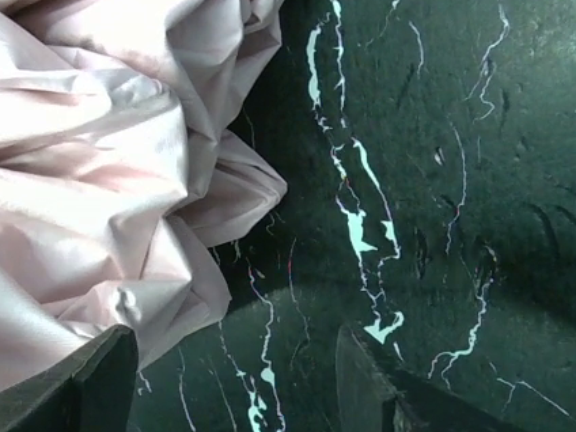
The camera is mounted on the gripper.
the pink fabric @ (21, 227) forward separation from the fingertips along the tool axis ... 0.040 m
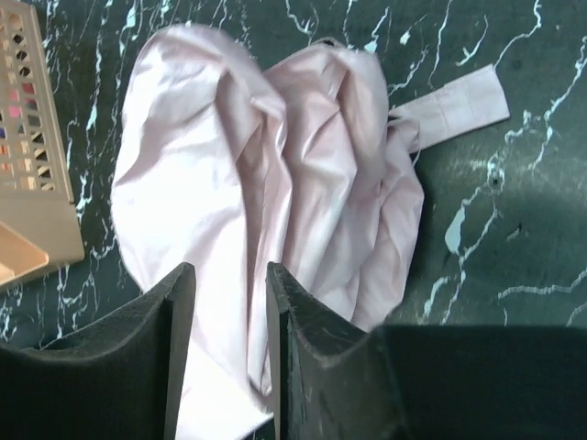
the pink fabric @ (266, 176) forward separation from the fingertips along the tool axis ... 0.054 m
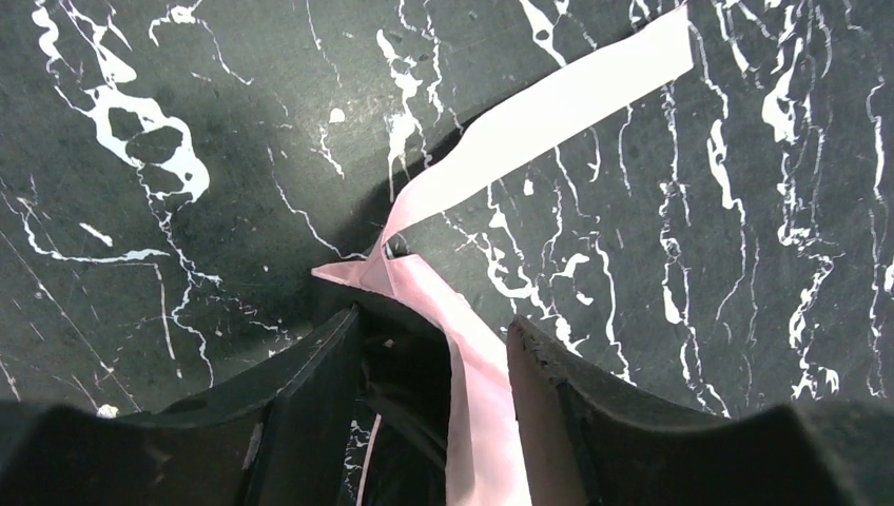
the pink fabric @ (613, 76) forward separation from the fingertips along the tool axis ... 0.120 m
